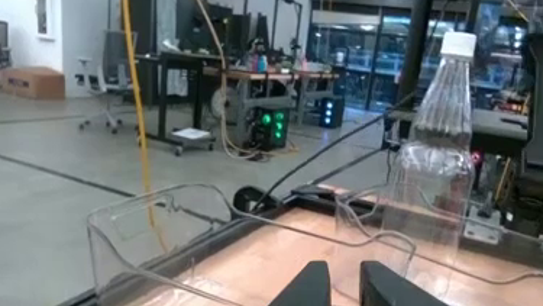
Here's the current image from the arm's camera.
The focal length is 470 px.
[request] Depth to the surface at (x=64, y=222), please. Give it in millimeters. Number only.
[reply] 2861
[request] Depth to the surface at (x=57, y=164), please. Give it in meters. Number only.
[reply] 4.050
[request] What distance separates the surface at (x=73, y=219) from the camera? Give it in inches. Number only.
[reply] 115.3
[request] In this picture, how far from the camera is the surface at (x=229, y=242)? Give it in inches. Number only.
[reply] 24.7
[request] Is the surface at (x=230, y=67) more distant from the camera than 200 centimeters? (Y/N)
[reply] Y.
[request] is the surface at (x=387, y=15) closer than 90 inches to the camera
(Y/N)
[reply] N.
